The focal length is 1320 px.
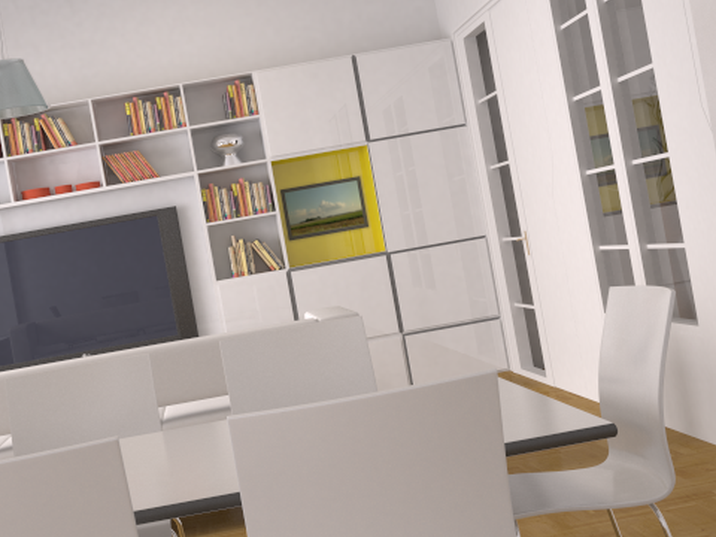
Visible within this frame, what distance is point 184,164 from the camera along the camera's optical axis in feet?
32.2

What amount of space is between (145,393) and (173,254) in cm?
558

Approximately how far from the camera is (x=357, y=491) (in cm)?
230

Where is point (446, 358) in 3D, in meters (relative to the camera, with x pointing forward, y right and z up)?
(9.75, 0.64, -0.66)

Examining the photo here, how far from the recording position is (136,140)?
9.71 meters

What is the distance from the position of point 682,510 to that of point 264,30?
603cm

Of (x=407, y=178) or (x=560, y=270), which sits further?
(x=407, y=178)

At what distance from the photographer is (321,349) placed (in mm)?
4314

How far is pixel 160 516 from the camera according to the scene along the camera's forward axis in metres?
2.65

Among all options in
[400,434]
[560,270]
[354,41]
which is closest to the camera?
[400,434]

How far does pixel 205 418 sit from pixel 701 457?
213 centimetres

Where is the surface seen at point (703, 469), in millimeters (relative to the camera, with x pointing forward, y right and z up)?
(5528, 1404, -818)

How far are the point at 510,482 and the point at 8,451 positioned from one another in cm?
292

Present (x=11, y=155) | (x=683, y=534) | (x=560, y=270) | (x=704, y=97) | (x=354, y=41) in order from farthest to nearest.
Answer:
(x=354, y=41) > (x=11, y=155) > (x=560, y=270) > (x=704, y=97) > (x=683, y=534)

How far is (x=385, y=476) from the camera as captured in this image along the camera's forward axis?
2.30m

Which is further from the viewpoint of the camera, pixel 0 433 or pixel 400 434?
pixel 0 433

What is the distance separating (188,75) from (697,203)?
203 inches

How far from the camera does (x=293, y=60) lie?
9.99 m

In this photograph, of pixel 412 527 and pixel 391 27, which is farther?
pixel 391 27

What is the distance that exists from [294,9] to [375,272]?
2.10 metres

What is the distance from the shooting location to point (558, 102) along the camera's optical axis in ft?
24.2

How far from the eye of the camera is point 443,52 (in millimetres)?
9736

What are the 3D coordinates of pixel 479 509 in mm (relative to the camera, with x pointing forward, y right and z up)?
(2367, 213, -425)
